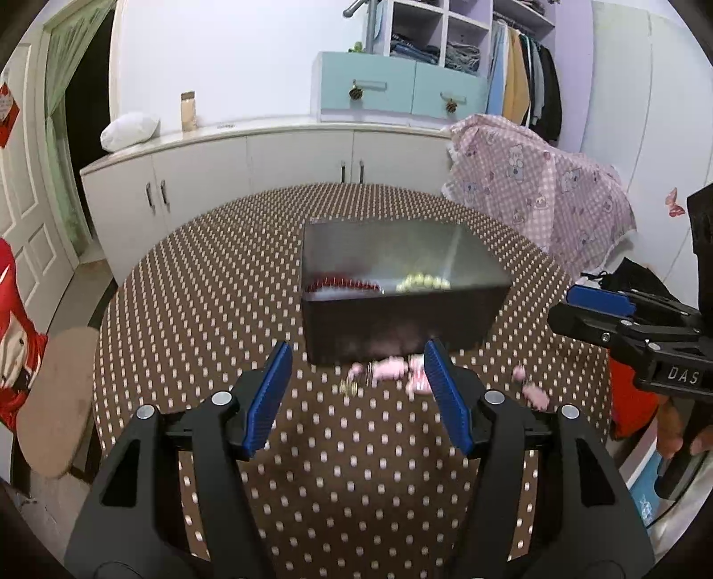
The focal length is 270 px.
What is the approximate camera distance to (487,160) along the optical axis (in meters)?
0.887

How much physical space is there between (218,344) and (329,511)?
0.144 metres

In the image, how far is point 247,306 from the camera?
0.226 m

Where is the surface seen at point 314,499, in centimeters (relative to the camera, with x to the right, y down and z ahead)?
(-2.3, 12.0, 11.0)

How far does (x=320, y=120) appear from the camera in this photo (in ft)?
2.994

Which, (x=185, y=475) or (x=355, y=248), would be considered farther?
(x=355, y=248)

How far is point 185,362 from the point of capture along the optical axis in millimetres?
170

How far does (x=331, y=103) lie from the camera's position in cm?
87.5

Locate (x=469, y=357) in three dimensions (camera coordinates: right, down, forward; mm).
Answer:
(86, 64, 195)

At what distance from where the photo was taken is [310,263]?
237 millimetres

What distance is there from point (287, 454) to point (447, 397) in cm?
10.5

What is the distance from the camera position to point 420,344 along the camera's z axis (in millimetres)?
186

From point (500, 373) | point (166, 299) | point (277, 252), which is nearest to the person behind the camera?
point (500, 373)

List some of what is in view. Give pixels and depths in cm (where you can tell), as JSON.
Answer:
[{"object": "pale bead string", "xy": [421, 281]}, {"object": "grey metal tin", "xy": [403, 307], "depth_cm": 15.9}, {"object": "red bead bracelet", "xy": [343, 283]}]

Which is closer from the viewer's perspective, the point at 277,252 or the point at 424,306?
the point at 424,306

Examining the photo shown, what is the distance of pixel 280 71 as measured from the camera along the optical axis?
39.47 inches

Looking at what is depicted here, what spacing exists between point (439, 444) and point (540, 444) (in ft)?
0.327

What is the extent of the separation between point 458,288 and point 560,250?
3.031 feet
